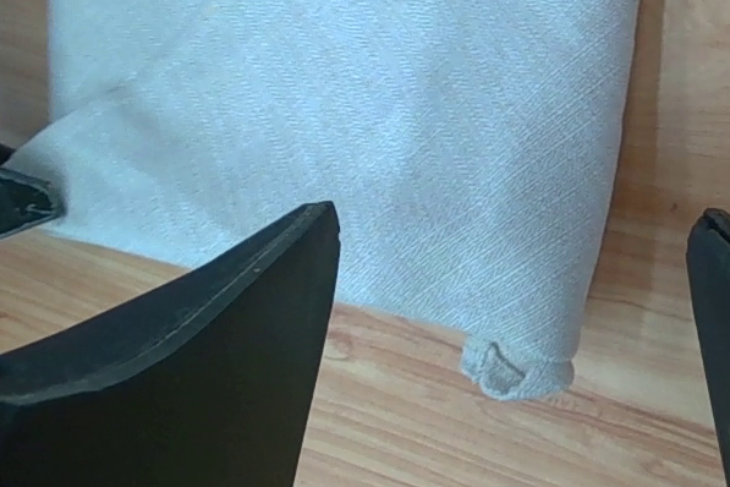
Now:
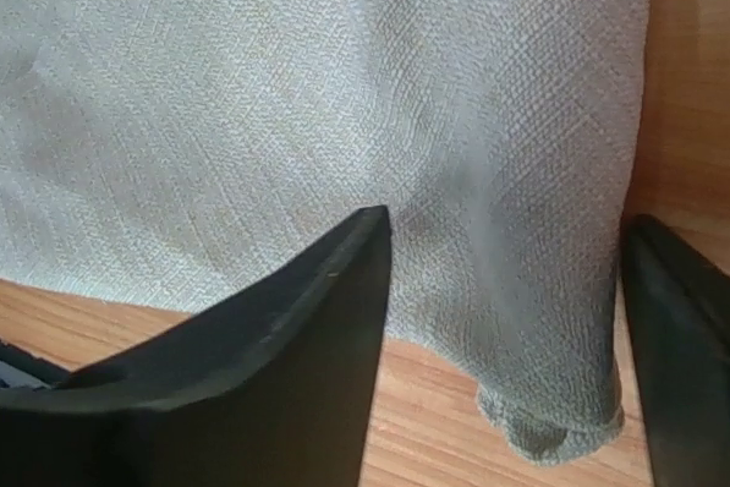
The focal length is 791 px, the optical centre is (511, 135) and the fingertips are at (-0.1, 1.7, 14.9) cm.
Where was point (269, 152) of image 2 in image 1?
[299, 164]
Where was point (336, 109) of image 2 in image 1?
[358, 137]
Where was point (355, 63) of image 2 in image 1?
[390, 103]
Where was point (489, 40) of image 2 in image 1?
[512, 88]
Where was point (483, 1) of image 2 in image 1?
[510, 65]
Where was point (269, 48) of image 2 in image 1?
[326, 90]
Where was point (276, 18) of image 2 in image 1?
[339, 70]
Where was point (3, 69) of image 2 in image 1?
[111, 82]
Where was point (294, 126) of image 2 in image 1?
[322, 148]
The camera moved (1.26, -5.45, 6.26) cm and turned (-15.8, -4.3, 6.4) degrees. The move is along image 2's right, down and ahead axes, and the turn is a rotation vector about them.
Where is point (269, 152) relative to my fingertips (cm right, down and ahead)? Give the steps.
In image 1: (299, 164)
Lens distortion: small
Without the rotation = (299, 164) rotated by (15.8, 4.3, -6.4) degrees = (350, -35)
Shift in y = -35 - 152 = -187 px
Pixels from centre = -35 - 135 = -170 px
Depth = (focal length × move down - pixels from centre × move ahead) / shift = (791 × (-5.45) - (-170) × 6.26) / (-187) = (-4310.95 - (-1064.2)) / (-187) = -3246.75 / (-187) = 17.4 cm
Right of the camera = (x - centre x) × depth / focal length = (269 - 511) × 17.4 / 791 = -5.3 cm
Down from the camera = (y - centre y) × depth / focal length = (152 - 135) × 17.4 / 791 = 0.4 cm
Offset = (right, down, depth) - fingertips = (-5.3, 0.4, 17.4) - (-0.1, 1.7, 14.9) = (-5.2, -1.3, 2.5) cm
Between the fingers? no
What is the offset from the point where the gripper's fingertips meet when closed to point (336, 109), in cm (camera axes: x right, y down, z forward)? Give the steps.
In image 1: (358, 137)
Lens distortion: small
Without the rotation = (358, 137) rotated by (15.8, 4.3, -6.4) degrees = (404, -70)
Shift in y = -70 - 109 = -179 px
Pixels from centre = -70 - 135 = -205 px
Depth = (focal length × move down - pixels from centre × move ahead) / shift = (791 × (-5.45) - (-205) × 6.26) / (-179) = (-4310.95 - (-1283.3)) / (-179) = -3027.65 / (-179) = 16.9 cm
Right of the camera = (x - centre x) × depth / focal length = (336 - 511) × 16.9 / 791 = -3.7 cm
Down from the camera = (y - centre y) × depth / focal length = (109 - 135) × 16.9 / 791 = -0.6 cm
Offset = (right, down, depth) - fingertips = (-3.7, -0.6, 16.9) - (-0.1, 1.7, 14.9) = (-3.6, -2.3, 2.0) cm
Between the fingers? no
